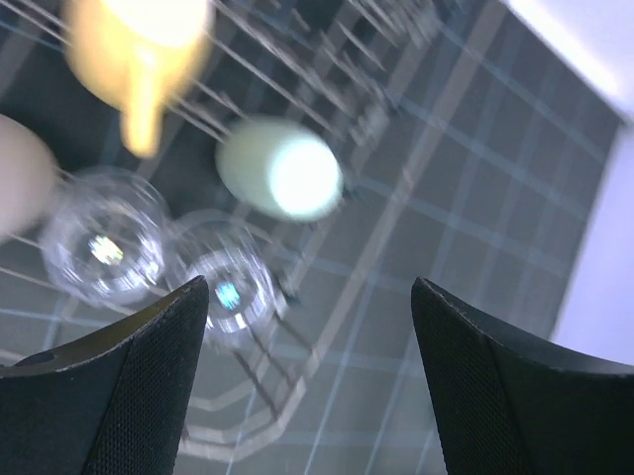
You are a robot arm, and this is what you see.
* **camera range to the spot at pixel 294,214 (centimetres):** 27.1
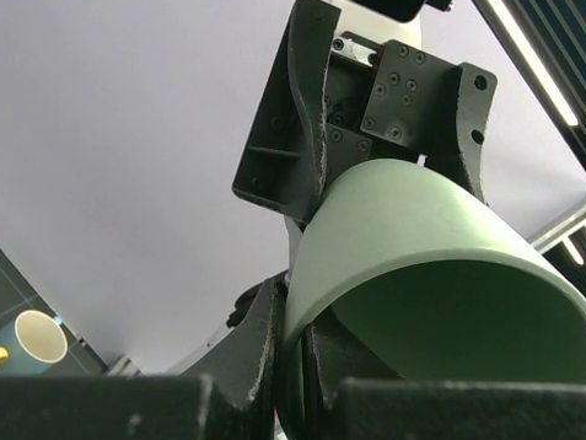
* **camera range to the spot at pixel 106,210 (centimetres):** 91.4
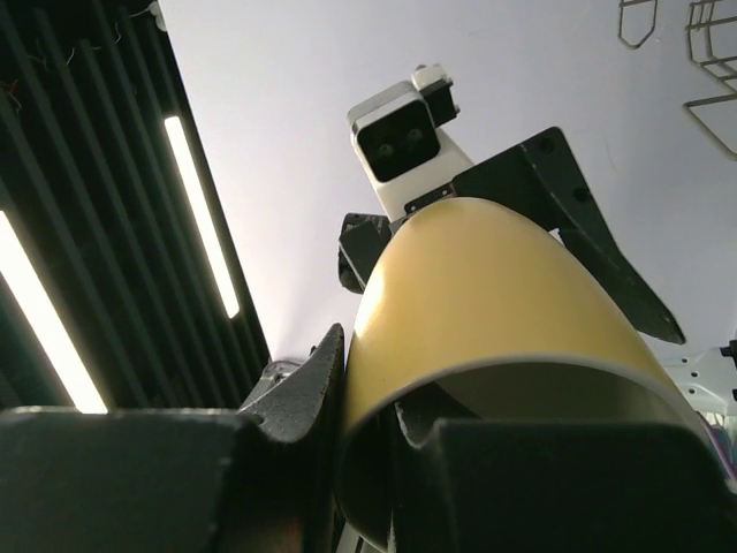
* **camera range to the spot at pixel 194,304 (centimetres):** 257.2
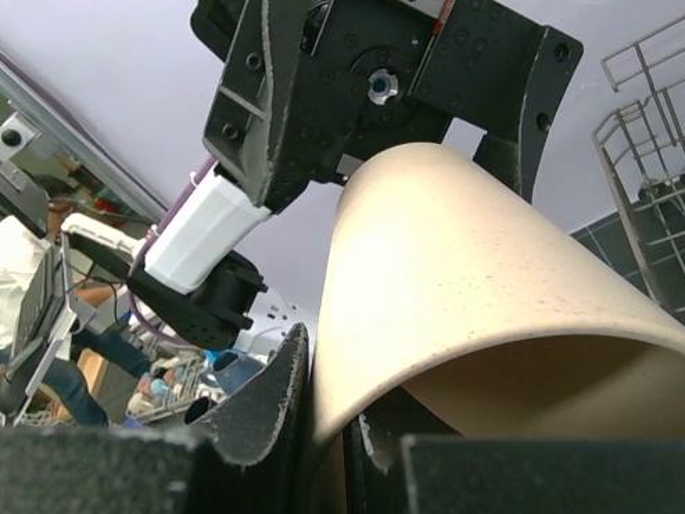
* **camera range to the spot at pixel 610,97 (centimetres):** 71.9
